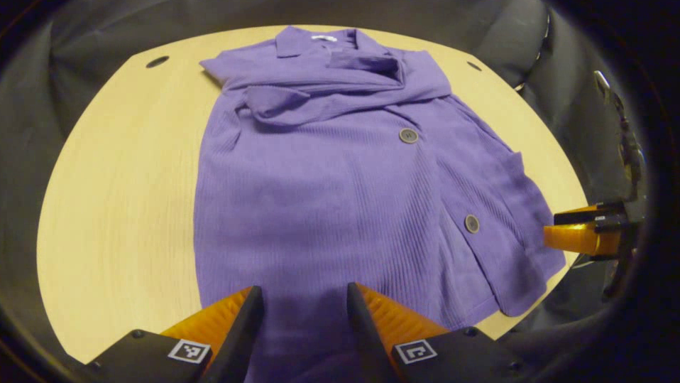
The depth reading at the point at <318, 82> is 226 mm.
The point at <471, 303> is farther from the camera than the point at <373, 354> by 88 mm.
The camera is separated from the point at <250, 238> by 157 mm.
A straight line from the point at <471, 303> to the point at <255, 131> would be 277 mm long.
